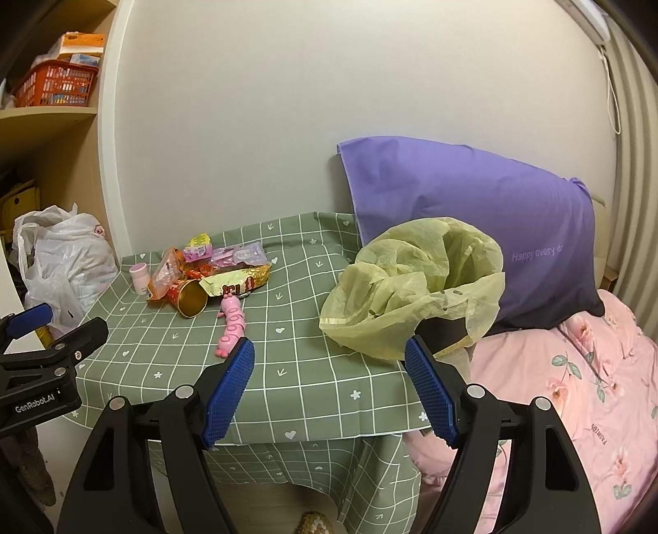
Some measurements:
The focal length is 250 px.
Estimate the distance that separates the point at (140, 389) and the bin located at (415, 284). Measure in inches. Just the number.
16.1
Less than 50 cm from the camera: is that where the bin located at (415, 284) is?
yes
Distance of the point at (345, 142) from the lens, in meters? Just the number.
0.501
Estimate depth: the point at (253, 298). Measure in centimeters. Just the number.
49.1
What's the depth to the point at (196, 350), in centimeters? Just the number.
35.5
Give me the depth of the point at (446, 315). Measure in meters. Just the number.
0.265
